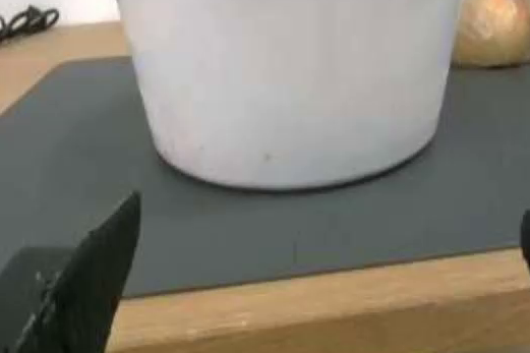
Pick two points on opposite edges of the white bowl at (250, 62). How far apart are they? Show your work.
Actual size: about 18.4 cm
Edges: (135, 71), (452, 47)
Apparent size = sqrt((452 - 135)^2 + (71 - 47)^2) = 318 px
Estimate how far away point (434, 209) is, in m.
0.266
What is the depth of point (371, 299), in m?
0.221
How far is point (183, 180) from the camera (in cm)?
30.3
